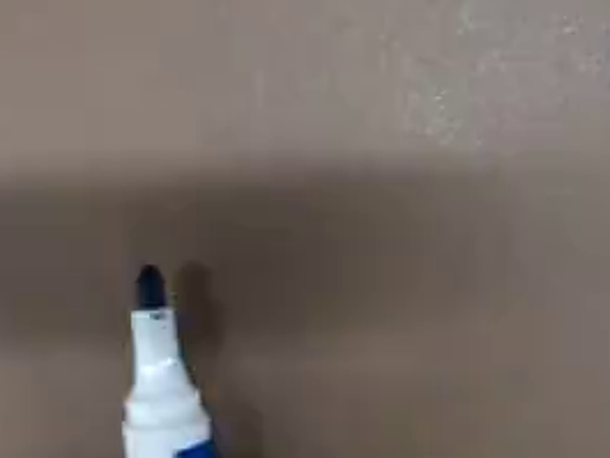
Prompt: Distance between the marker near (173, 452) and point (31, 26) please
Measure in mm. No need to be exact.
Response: 77 mm

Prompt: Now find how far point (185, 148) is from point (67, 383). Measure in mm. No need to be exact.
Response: 47 mm

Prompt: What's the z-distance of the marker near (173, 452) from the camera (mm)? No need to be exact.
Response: 139 mm

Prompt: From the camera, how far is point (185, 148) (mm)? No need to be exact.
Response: 153 mm

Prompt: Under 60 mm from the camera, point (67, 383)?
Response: no

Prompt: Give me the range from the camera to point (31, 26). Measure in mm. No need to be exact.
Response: 152 mm

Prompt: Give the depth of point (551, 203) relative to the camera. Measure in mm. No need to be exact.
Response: 151 mm

